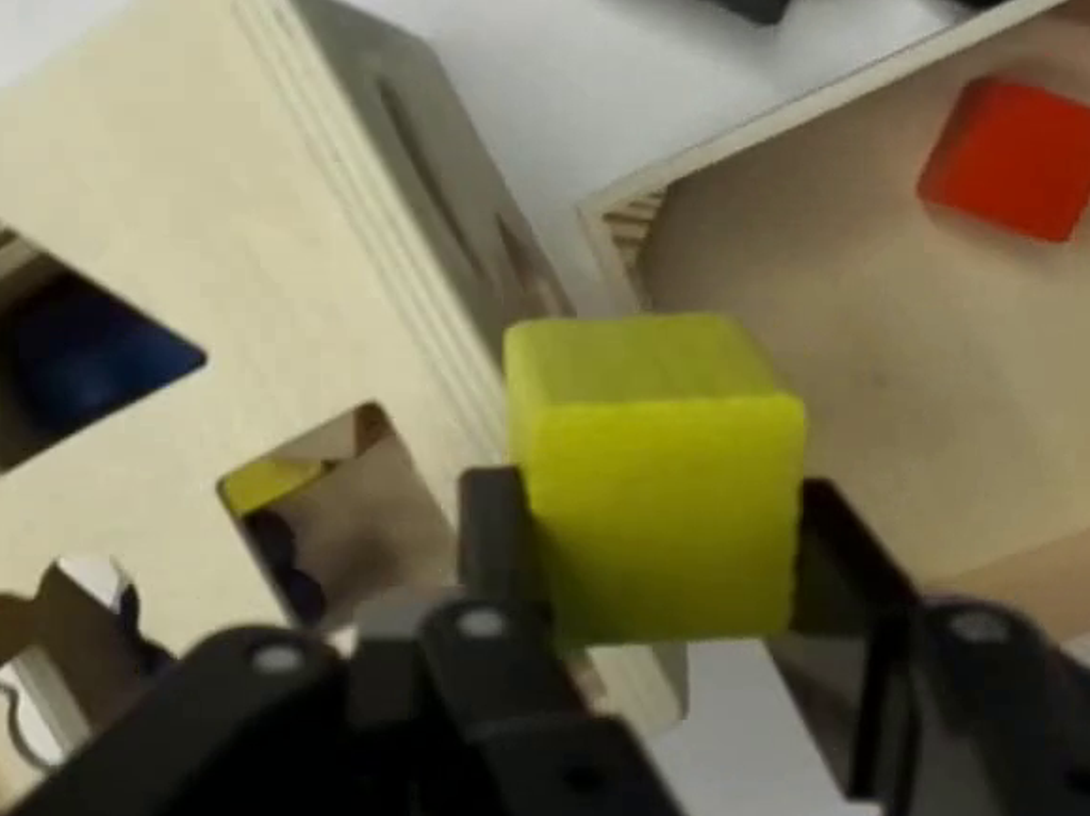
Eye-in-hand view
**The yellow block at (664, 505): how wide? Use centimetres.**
3.1

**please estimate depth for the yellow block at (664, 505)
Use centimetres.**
15.6

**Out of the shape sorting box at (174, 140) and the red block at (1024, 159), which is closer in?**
shape sorting box

